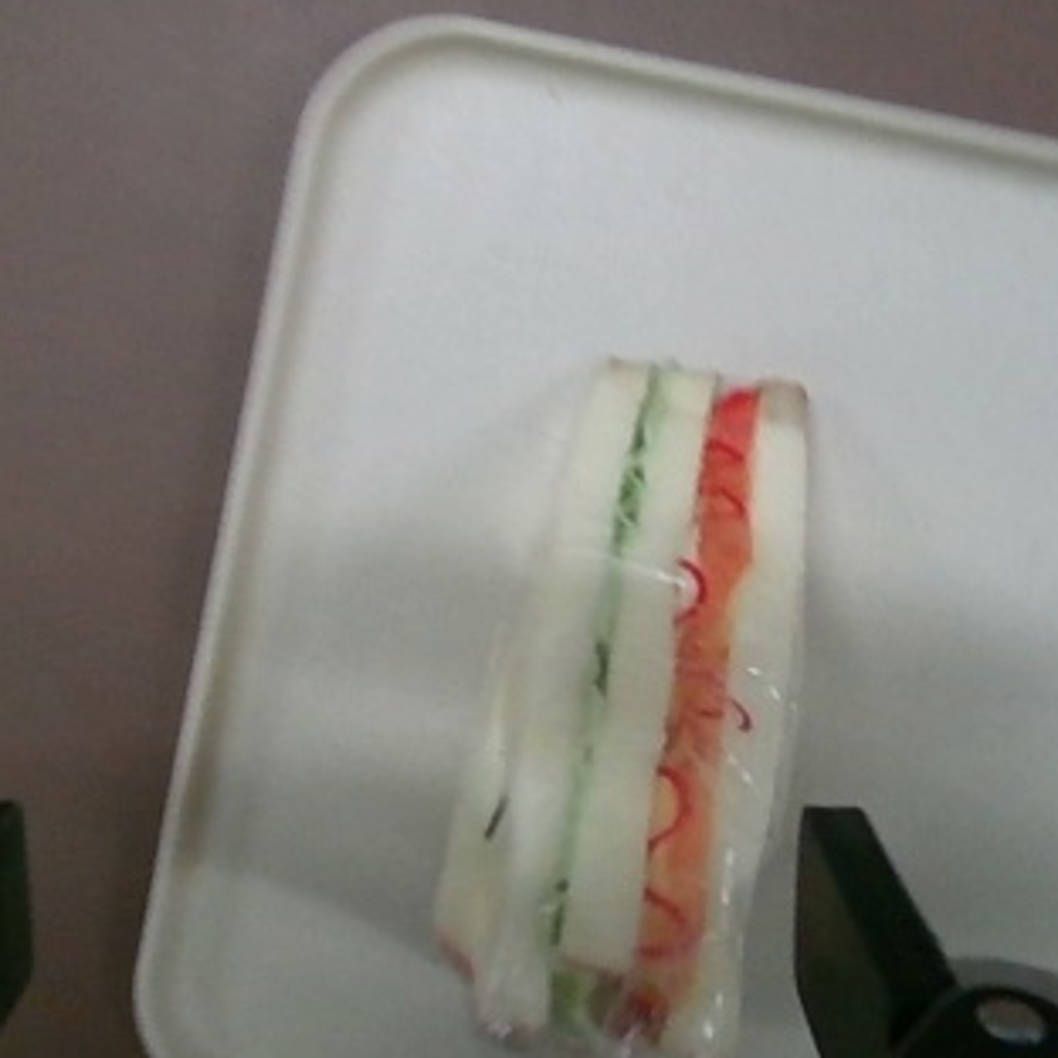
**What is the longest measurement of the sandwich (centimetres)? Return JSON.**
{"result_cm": 13.7}

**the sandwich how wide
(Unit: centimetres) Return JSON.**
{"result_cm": 6.3}

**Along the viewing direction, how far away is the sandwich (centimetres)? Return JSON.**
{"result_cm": 25.1}

